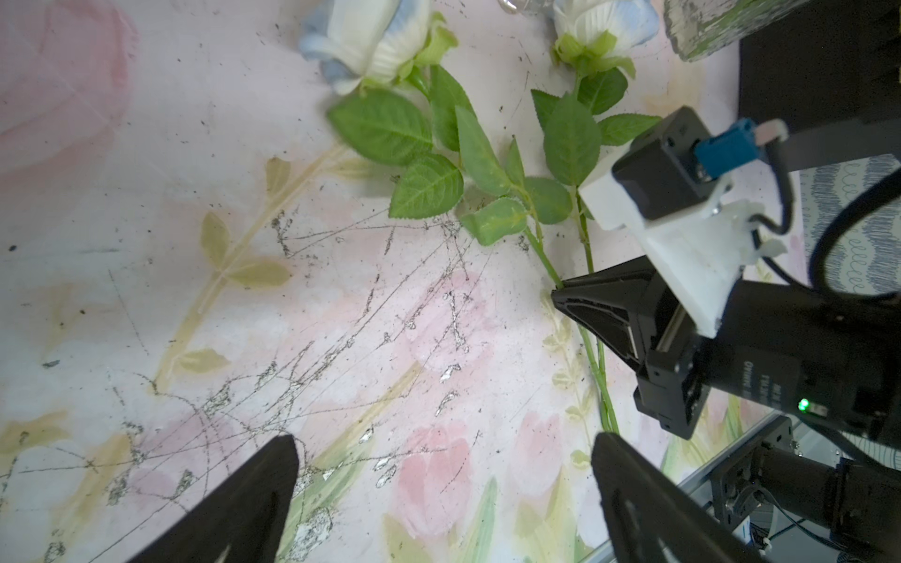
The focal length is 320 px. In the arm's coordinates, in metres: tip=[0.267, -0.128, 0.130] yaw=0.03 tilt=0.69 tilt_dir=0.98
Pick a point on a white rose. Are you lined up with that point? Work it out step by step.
White rose: at (367, 38)
Going straight down, the gripper lands at: (366, 372)
Error right in the picture ~ -0.009 m
Error up in the picture ~ 0.178 m
Picture right, in the arm's axes = (cos(yaw), sin(yaw)) = (cos(0.03), sin(0.03)) = (1.000, 0.030)
Picture up, in the arm's axes = (-sin(yaw), cos(yaw)) = (-0.030, 1.000)
Move = error right * picture right + error up * picture up = -0.009 * (1.000, 0.030) + 0.178 * (-0.030, 1.000) = (-0.014, 0.178) m
New position = tip + move = (0.267, -0.128) + (-0.014, 0.178) = (0.253, 0.050) m
Distance to move = sqrt((-0.014)**2 + 0.178**2) = 0.179 m
Lined up (within 0.02 m)? 0.179 >= 0.02, so no
